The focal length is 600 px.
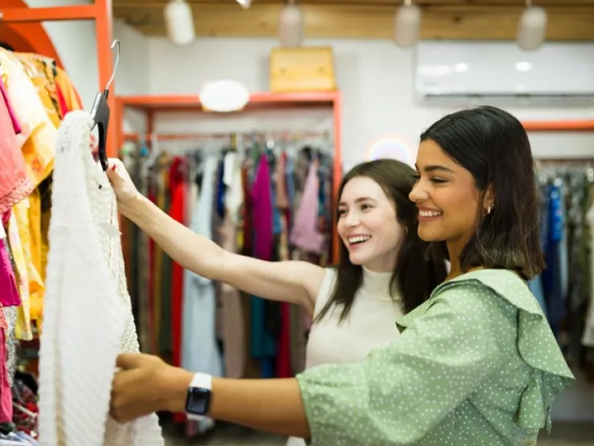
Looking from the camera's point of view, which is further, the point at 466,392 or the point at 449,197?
the point at 449,197

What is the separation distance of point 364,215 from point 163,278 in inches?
65.3

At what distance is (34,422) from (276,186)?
5.51 ft

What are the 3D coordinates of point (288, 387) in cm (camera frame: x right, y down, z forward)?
(-1, 23, 83)

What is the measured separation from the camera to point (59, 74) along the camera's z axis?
68.8 inches

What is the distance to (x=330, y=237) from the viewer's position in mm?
3113

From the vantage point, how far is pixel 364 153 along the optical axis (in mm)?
3786

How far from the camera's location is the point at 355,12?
11.0 ft

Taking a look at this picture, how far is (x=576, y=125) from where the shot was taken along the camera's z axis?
3.29 m

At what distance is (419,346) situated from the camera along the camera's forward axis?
0.89 metres

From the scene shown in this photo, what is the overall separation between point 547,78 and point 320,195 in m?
1.72

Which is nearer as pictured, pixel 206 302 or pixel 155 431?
pixel 155 431

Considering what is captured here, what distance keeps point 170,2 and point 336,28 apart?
1032 millimetres

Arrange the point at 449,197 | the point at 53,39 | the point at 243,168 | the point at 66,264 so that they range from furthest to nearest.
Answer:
the point at 243,168, the point at 53,39, the point at 449,197, the point at 66,264

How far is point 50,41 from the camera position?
2277mm

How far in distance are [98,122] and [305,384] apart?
57 cm

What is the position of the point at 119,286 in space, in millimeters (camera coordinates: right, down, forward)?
(-320, 114, 1085)

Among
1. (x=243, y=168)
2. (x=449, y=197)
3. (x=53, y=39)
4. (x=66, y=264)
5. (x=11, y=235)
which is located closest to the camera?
(x=66, y=264)

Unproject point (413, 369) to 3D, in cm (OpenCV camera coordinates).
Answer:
(17, 21, 88)

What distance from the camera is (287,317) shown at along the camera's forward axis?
123 inches

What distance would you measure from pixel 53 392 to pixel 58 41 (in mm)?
2173

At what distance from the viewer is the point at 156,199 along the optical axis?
311cm

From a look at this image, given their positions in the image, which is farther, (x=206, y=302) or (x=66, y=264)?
(x=206, y=302)
